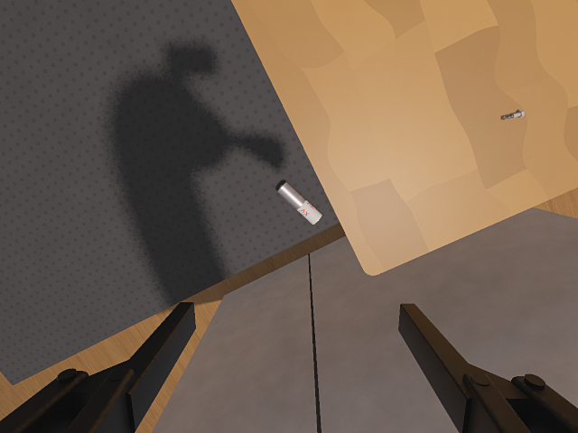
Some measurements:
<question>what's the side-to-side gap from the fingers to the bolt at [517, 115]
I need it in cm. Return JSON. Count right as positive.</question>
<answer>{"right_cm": 26.5}</answer>
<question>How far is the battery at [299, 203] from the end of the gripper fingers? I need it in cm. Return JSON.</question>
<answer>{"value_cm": 25.3}</answer>
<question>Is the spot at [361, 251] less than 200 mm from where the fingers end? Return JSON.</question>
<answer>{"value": false}</answer>
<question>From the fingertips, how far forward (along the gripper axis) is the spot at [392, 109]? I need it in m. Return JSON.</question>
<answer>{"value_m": 0.265}</answer>
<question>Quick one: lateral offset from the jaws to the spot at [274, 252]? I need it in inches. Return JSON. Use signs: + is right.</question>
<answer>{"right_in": -1.2}</answer>
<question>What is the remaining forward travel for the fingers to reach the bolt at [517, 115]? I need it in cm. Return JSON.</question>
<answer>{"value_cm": 25.6}</answer>
